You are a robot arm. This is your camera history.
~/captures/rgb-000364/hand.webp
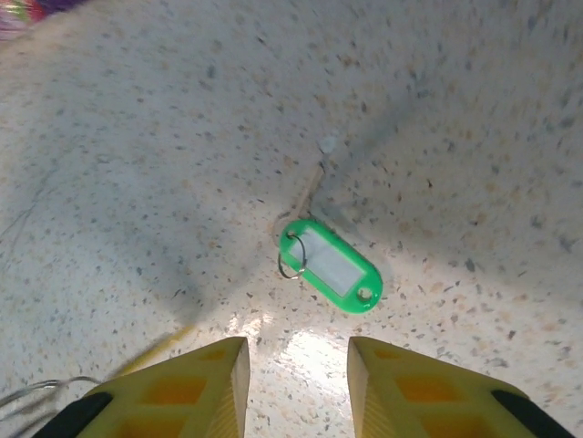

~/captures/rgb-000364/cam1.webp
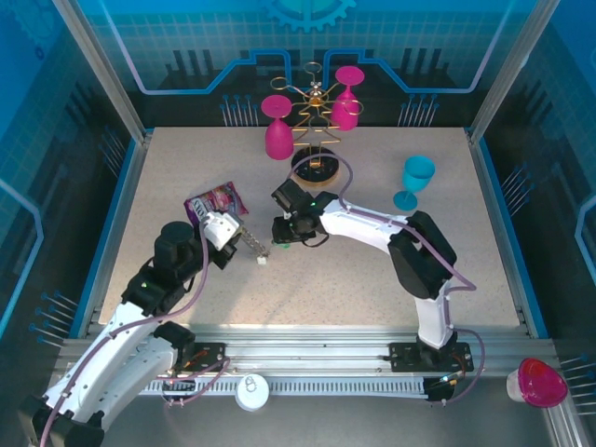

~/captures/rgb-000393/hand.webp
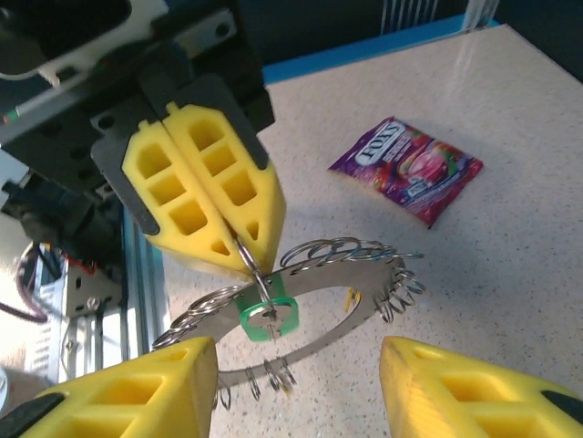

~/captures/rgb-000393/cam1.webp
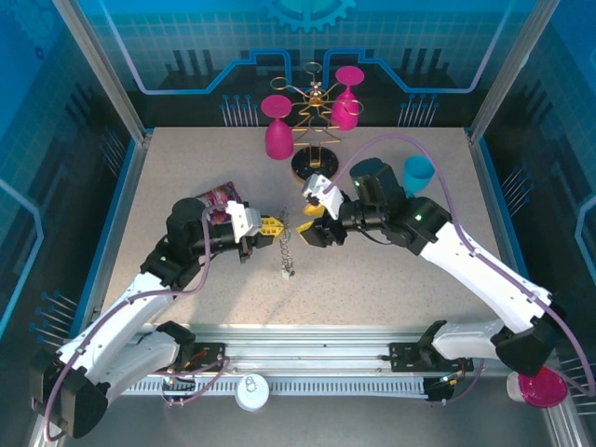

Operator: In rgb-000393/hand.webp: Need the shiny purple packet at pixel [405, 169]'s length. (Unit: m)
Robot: 0.161
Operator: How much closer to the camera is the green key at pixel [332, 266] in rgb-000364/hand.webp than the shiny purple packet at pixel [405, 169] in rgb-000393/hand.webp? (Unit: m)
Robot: 0.325
